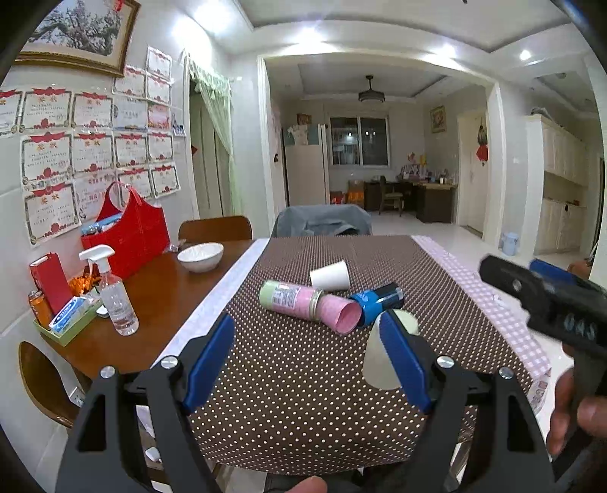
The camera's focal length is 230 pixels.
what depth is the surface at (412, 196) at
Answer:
Roughly 431 centimetres.
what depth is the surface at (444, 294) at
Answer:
Roughly 50 centimetres.
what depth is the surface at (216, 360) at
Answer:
Roughly 8 centimetres.
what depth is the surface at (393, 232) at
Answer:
Roughly 331 centimetres.
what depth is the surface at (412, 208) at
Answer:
Roughly 441 centimetres.
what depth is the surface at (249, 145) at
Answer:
Roughly 229 centimetres.
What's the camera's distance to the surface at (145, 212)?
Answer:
Roughly 80 centimetres.
